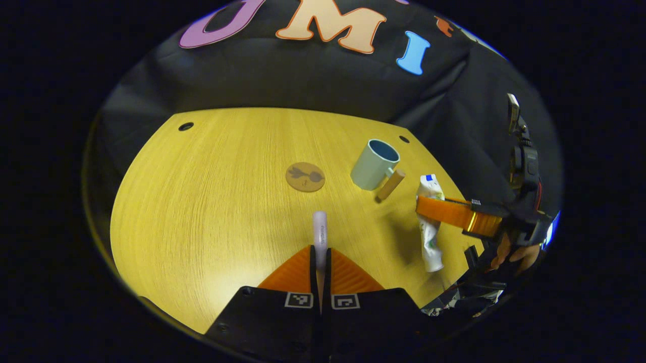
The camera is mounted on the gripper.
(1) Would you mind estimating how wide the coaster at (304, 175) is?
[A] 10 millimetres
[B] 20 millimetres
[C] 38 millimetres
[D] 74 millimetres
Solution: [D]
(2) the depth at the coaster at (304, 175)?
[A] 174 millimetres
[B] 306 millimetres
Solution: [B]
